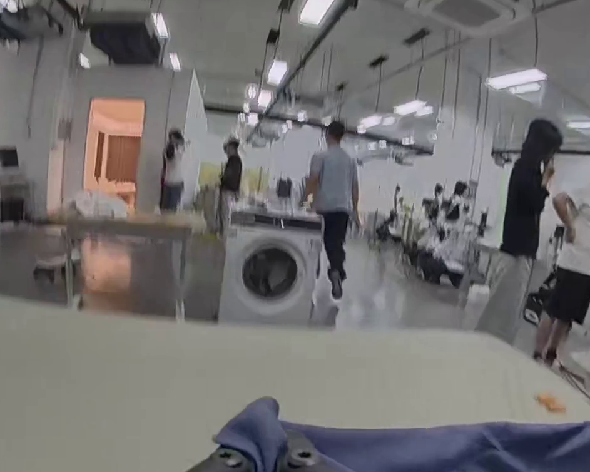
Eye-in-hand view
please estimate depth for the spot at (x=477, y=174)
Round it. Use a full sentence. The estimated depth of the spot at (x=477, y=174) from the camera is 703 cm.
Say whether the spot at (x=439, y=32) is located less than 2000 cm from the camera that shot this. Yes.
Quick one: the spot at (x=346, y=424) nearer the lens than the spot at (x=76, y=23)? Yes.
